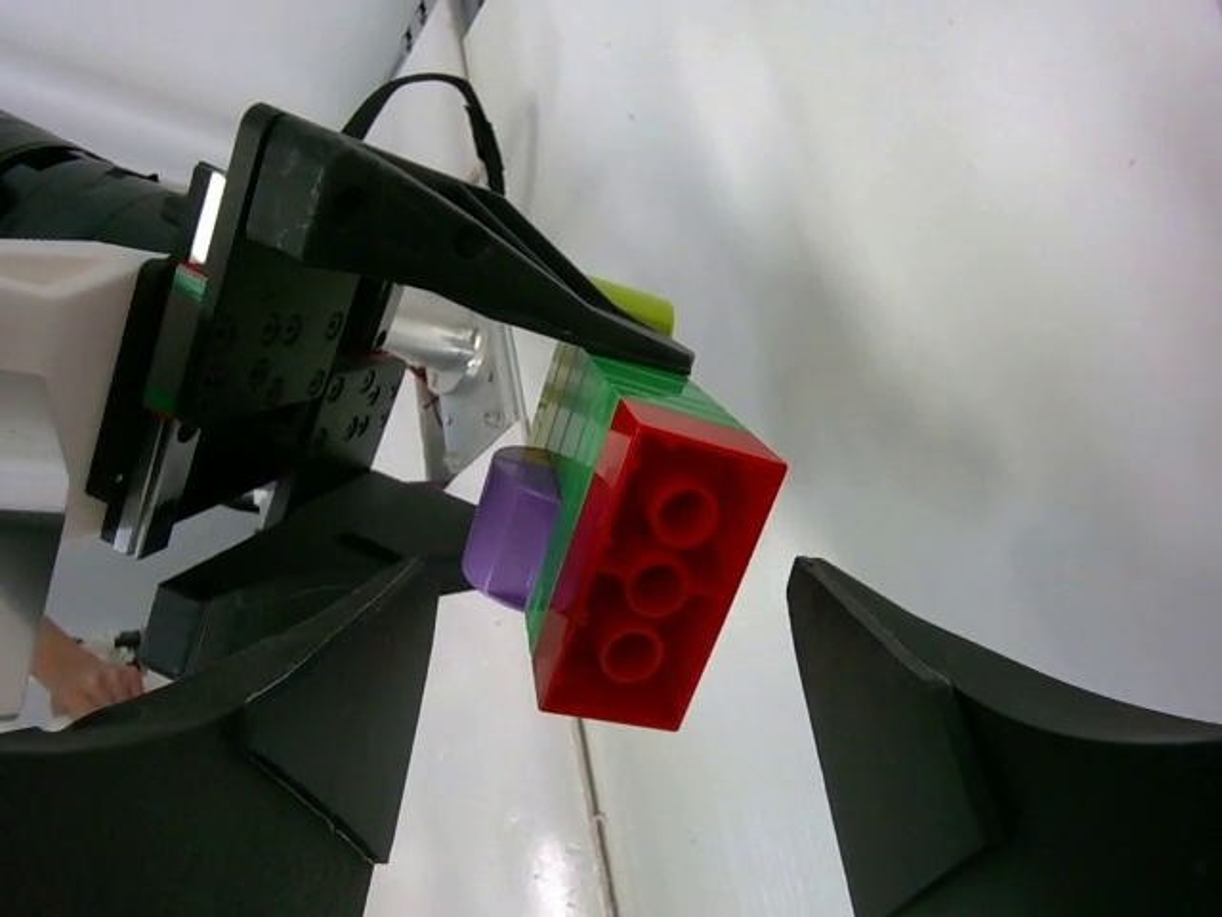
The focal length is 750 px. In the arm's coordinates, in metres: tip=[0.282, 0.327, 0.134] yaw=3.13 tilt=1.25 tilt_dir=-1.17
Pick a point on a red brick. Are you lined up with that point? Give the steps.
Red brick: pixel (669, 518)
Where the gripper would land if lowered straight down: (610, 577)
Offset right in the picture ~ 0.013 m
Offset up in the picture ~ 0.010 m
Picture right, in the arm's axes = (cos(yaw), sin(yaw)) = (cos(3.13), sin(3.13)) = (-1.000, 0.012)
Picture up, in the arm's axes = (-sin(yaw), cos(yaw)) = (-0.012, -1.000)
Move = offset right * picture right + offset up * picture up = 0.013 * (-1.000, 0.012) + 0.010 * (-0.012, -1.000) = (-0.013, -0.010) m
New position = tip + move = (0.282, 0.327) + (-0.013, -0.010) = (0.269, 0.317) m
Length of the move = sqrt((-0.013)**2 + (-0.010)**2) = 0.016 m
Lined up (within 0.02 m)? 0.016 < 0.02, so yes
